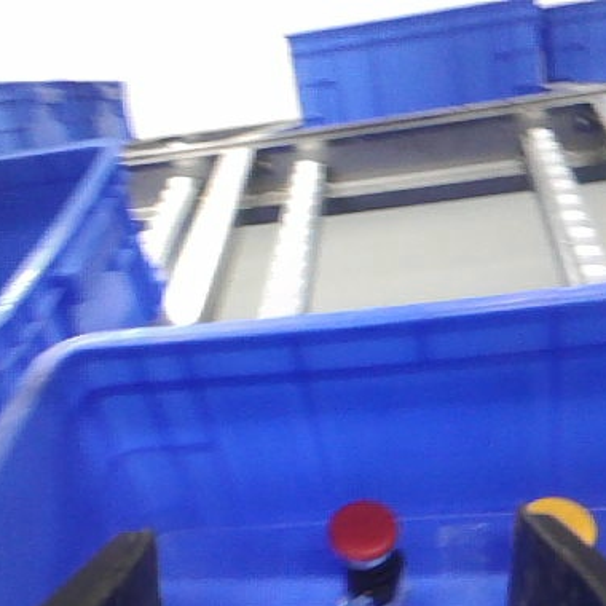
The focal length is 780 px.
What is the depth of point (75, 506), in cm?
44.3
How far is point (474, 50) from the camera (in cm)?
134.1
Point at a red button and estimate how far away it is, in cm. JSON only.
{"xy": [362, 527], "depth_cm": 41.9}
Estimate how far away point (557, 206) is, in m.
0.85
